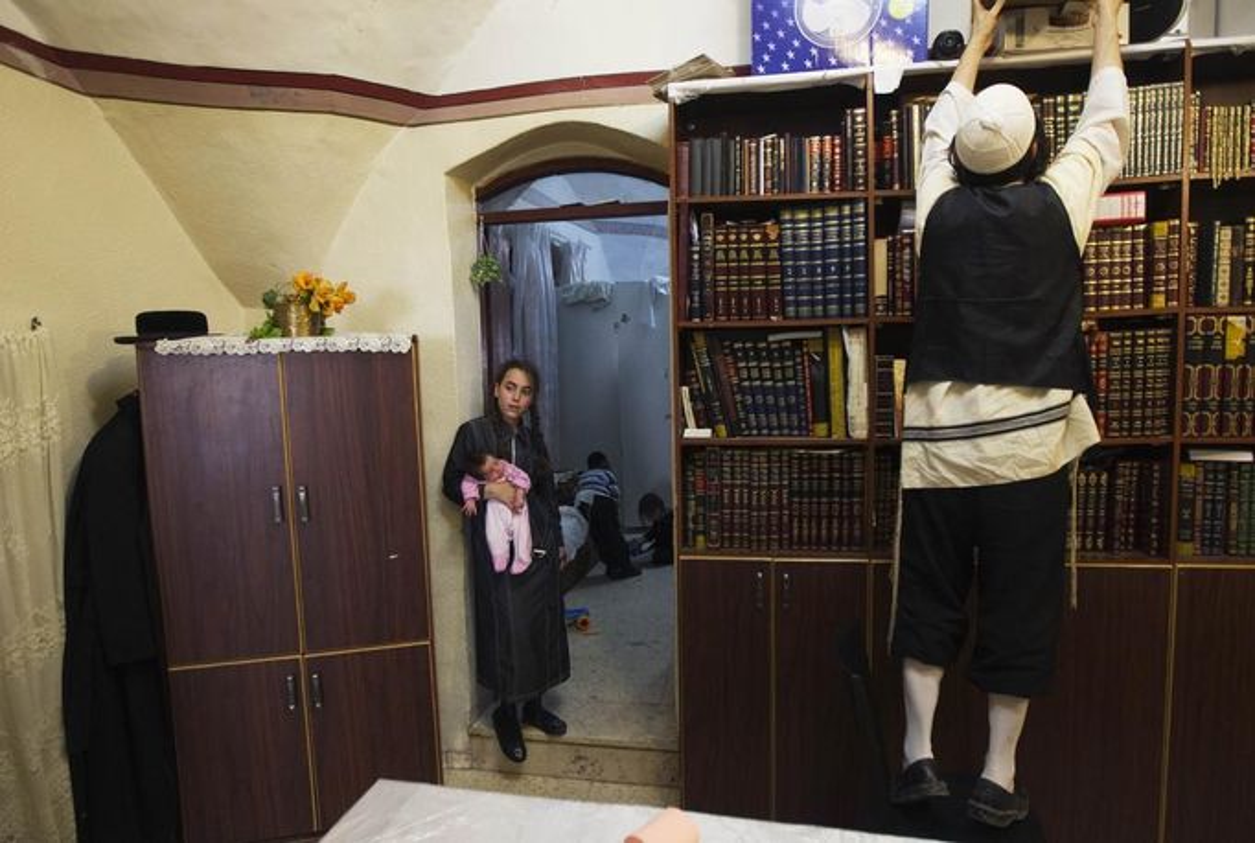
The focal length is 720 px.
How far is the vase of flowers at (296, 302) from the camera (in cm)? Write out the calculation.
Opposite edges: (261, 303), (356, 298)
Physical span ≈ 30.1 cm
Span in the image = √((356 − 261)² + (303 − 298)²) = 95 px
Depth = focal length × physical span ÷ span in the image = 720 × 30.1 ÷ 95 = 228.1 cm
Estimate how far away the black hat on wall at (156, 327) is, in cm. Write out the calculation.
Opposite edges: (113, 337), (209, 324)
Physical span ≈ 29.4 cm
Span in the image = √((209 − 113)² + (337 − 324)²) = 97 px
Depth = focal length × physical span ÷ span in the image = 720 × 29.4 ÷ 97 = 218.2 cm
